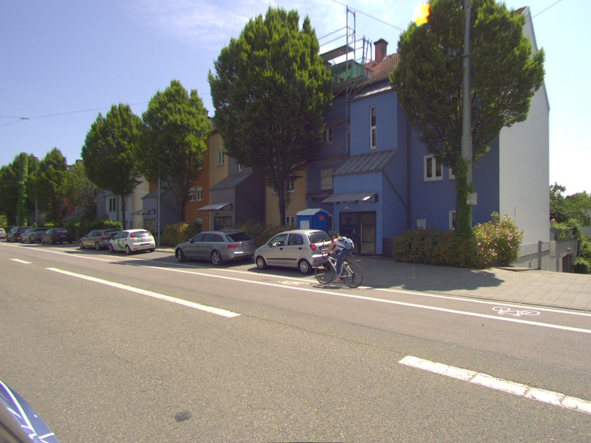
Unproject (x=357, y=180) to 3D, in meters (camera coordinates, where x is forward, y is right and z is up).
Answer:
(17.74, 3.00, 1.92)

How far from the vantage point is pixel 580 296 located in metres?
8.39

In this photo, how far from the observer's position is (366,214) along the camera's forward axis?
17.4 meters

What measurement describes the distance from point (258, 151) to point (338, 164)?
5188mm

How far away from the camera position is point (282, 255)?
1361cm

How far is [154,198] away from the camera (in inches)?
1287

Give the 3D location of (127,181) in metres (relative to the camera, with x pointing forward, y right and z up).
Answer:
(35.79, -16.00, 3.76)

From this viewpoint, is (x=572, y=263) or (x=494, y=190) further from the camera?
(x=572, y=263)

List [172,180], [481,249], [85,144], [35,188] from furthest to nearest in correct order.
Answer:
[35,188], [85,144], [172,180], [481,249]

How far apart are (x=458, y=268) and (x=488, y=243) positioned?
134 centimetres

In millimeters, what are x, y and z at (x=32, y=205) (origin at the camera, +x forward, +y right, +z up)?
(54602, -37867, 2228)

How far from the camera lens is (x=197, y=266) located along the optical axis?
16.8 meters

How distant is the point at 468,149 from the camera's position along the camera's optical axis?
13.0 m

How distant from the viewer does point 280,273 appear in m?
13.7

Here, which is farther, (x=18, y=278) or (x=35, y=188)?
(x=35, y=188)

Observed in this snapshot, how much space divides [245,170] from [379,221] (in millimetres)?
12451

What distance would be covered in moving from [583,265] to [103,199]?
5126cm

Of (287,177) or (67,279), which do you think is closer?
(67,279)

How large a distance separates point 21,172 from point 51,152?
9226 millimetres

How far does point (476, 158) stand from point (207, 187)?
74.1ft

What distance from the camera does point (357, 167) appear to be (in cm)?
1823

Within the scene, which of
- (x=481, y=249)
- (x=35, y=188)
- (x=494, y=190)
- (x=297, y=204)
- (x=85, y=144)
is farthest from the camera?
(x=35, y=188)

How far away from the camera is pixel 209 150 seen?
3136 centimetres
